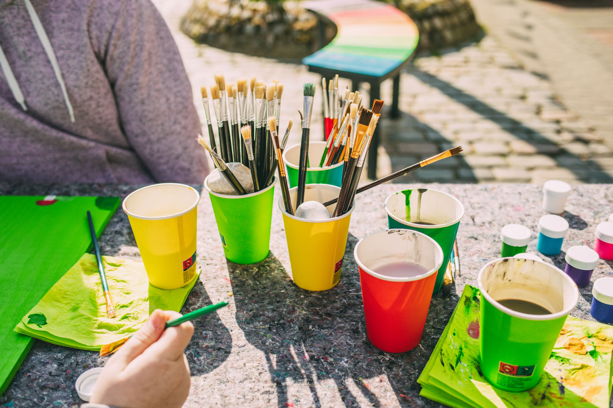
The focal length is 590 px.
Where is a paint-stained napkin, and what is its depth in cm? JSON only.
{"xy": [88, 304], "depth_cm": 62.0}
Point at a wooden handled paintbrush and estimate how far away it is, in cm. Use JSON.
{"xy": [168, 324], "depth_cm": 49.3}
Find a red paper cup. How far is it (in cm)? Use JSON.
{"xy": [396, 293], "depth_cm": 53.1}
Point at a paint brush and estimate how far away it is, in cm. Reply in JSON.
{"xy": [404, 171], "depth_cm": 59.1}
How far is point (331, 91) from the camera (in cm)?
67.0
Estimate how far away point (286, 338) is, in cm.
58.7
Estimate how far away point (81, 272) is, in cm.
66.1
